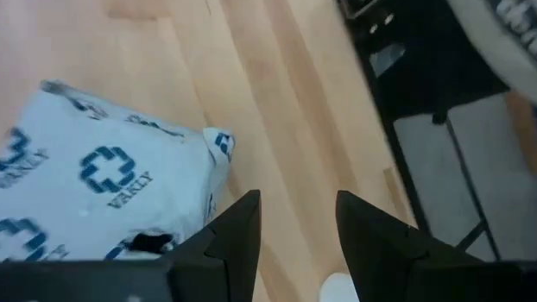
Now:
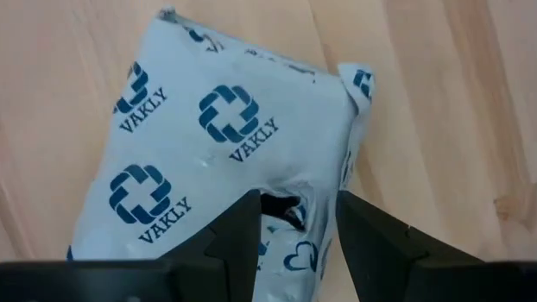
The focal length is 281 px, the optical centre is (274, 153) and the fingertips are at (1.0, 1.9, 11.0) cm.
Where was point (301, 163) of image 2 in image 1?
[172, 206]
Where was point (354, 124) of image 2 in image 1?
[213, 174]
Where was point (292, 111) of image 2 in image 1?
[164, 165]
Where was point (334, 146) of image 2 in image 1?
[199, 190]
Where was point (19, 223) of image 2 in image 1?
out of view
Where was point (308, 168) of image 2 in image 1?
[178, 210]
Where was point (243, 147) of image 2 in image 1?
[121, 196]
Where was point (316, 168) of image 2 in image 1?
[185, 210]
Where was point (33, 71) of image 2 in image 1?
out of view
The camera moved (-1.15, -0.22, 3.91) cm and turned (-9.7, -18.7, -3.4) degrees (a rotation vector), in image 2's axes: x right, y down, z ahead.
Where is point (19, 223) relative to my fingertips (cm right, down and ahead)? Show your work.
Same point in image 1: out of view, so can't triangulate
Depth ≈ 14.1 cm
Right of the camera ≈ -13.0 cm
Down from the camera ≈ 3.6 cm
Offset = (right, down, depth) - fingertips = (-13.0, 3.6, 14.1) - (1.0, 1.9, 11.0) = (-14.0, 1.7, 3.1) cm
Between the fingers? no
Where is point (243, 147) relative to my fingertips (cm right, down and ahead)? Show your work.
Same point in image 1: (121, 196)
Lens distortion: small, but there's too little parallax to triangulate reliably
Depth ≈ 12.3 cm
Right of the camera = (x - centre x) × depth / focal length = (243 - 274) × 12.3 / 281 = -1.4 cm
Down from the camera = (y - centre y) × depth / focal length = (147 - 153) × 12.3 / 281 = -0.3 cm
Offset = (right, down, depth) - fingertips = (-1.4, -0.3, 12.3) - (1.0, 1.9, 11.0) = (-2.4, -2.2, 1.3) cm
Between the fingers? no
